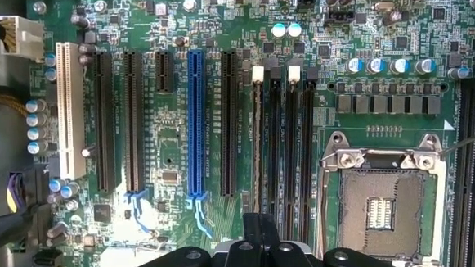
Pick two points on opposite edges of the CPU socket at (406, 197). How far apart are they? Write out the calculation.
Actual span ≈ 6.4 cm
Edge pixels: (338, 196), (444, 199)
Span in the image = √((444 − 338)² + (199 − 196)²) = 106 px
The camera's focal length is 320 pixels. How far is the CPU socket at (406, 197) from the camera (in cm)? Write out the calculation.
Distance from the camera = focal length × actual span ÷ span in the image = 320 × 6.4 ÷ 106 = 19.3 cm
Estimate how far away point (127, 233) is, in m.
0.219
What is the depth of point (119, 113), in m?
0.212
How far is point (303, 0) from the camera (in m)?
0.183
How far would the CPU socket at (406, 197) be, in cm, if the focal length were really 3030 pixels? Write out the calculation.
Distance from the camera = focal length × actual span ÷ span in the image = 3030 × 6.4 ÷ 106 = 182.9 cm
